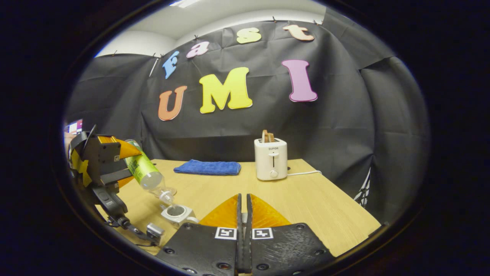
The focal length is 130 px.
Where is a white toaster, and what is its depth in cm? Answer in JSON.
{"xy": [271, 151], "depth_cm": 46.6}
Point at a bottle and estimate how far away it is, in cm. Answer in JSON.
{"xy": [138, 168], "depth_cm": 19.2}
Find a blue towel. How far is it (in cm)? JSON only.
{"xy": [194, 167], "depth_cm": 66.8}
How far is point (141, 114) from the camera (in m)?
0.985
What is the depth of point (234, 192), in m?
0.423
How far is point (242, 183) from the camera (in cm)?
49.8
